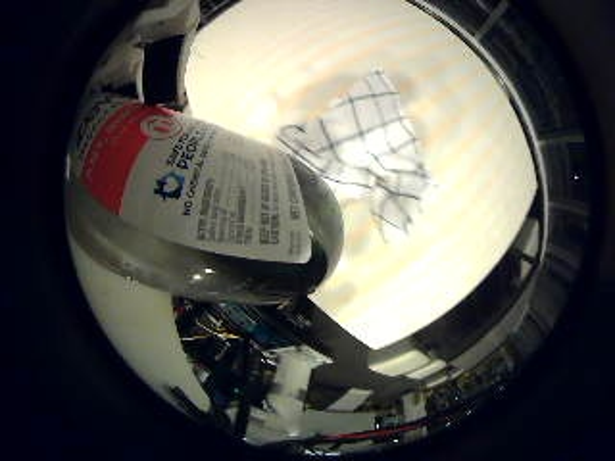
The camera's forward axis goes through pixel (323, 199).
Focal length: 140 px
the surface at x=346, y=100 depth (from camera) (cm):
21
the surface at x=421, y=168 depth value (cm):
23
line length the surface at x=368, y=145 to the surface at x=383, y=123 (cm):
6
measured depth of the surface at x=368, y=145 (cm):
23
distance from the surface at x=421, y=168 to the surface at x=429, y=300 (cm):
37
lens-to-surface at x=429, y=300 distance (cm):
28
